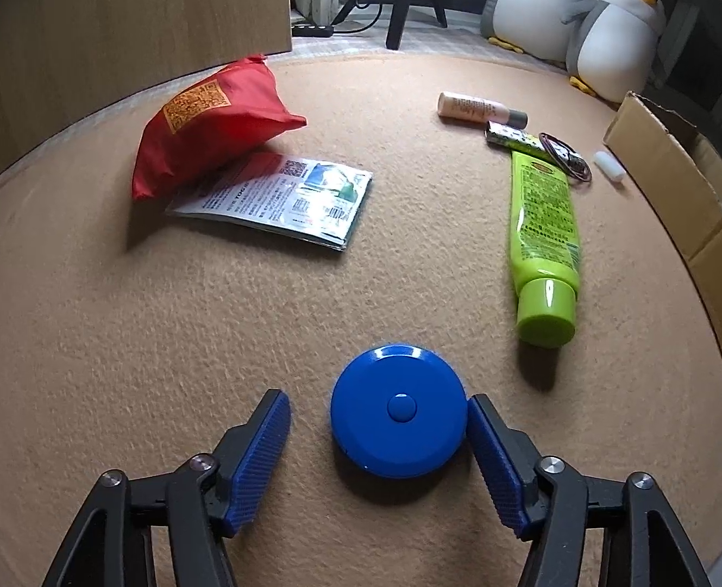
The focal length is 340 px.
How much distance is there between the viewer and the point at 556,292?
0.122 m

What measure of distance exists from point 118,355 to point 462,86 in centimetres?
33.3

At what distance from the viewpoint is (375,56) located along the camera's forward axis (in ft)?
0.934

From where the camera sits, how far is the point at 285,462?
11.1 centimetres

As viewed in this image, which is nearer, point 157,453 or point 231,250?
point 157,453

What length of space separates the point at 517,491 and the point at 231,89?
0.222 meters

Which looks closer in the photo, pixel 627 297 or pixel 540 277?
pixel 540 277

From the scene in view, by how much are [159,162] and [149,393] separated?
0.380 feet

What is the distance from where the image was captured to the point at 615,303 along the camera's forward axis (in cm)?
15.2

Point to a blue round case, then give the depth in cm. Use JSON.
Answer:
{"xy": [399, 411], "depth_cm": 10.4}

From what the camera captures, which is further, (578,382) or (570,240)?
(570,240)

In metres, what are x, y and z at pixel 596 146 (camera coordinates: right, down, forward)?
(0.220, -0.143, 0.237)

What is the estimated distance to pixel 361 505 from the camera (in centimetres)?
10.4

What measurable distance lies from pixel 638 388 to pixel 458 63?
13.74 inches

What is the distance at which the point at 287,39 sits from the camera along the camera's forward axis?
0.937 feet

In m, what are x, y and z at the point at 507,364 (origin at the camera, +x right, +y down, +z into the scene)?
(0.064, 0.031, 0.133)

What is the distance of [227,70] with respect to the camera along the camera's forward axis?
0.166 m

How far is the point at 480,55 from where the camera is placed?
13.04 inches
